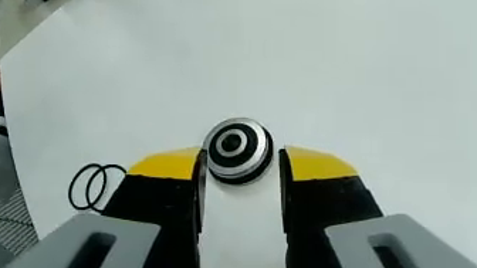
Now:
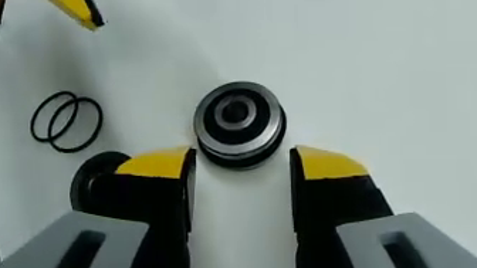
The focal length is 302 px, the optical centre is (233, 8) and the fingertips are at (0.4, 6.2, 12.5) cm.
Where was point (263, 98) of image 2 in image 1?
[251, 128]
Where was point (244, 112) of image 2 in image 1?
[238, 141]
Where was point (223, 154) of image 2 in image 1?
[225, 175]
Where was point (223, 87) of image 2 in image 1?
[220, 124]
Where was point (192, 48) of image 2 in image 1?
[177, 95]
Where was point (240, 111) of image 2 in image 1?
[235, 141]
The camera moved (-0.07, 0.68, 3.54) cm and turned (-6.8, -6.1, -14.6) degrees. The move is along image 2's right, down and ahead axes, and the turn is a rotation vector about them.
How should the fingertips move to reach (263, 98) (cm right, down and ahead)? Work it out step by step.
In image 1: (251, 128)
Lens distortion: too large to triangulate
Estimated depth ≈ 13.7 cm
Right of the camera = (x - centre x) × depth / focal length = (263 - 233) × 13.7 / 302 = 1.4 cm
Down from the camera = (y - centre y) × depth / focal length = (98 - 8) × 13.7 / 302 = 4.1 cm
Offset = (right, down, depth) - fingertips = (1.4, 4.1, 13.7) - (0.4, 6.2, 12.5) = (1.0, -2.1, 1.2) cm
Would closing now pinch that exact spot? no
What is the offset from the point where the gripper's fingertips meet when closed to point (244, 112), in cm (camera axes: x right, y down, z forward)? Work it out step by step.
In image 1: (238, 141)
Lens distortion: too large to triangulate
Estimated depth ≈ 13.2 cm
Right of the camera ≈ 0.5 cm
Down from the camera ≈ 4.8 cm
Offset = (right, down, depth) - fingertips = (0.5, 4.8, 13.2) - (0.4, 6.2, 12.5) = (0.1, -1.4, 0.7) cm
Would closing now pinch that exact spot? maybe
